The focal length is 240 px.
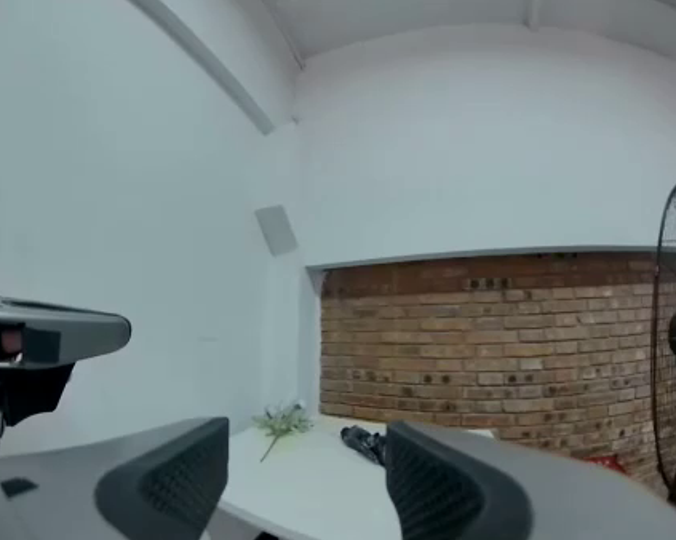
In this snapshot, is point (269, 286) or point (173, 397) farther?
point (269, 286)

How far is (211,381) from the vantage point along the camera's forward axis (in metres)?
0.675

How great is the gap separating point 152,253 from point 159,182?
0.730ft

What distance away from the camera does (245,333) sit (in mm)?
879

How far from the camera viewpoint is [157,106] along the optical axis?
585 mm

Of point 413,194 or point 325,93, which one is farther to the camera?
point 325,93

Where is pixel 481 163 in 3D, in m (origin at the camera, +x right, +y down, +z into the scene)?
(0.652, -0.487, 1.010)

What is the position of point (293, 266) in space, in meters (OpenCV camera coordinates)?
(-0.203, -0.020, 1.092)

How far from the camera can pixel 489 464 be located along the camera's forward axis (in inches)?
1.78

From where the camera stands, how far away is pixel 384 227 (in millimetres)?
1064

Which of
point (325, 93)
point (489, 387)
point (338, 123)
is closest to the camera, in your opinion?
point (489, 387)

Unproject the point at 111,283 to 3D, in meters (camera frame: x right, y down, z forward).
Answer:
(-0.535, 0.015, 0.426)

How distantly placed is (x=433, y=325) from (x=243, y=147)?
1.180 metres

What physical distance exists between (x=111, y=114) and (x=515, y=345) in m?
1.624

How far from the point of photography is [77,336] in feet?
0.285

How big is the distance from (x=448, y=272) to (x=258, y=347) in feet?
2.989

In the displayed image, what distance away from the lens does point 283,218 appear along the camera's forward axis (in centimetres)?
103.7

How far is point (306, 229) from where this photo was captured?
117.8 centimetres

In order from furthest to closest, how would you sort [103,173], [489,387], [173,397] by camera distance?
1. [489,387]
2. [173,397]
3. [103,173]

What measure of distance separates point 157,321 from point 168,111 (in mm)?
698

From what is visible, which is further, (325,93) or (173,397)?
(325,93)

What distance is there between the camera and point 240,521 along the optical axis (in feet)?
0.925

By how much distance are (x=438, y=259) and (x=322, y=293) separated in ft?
1.939
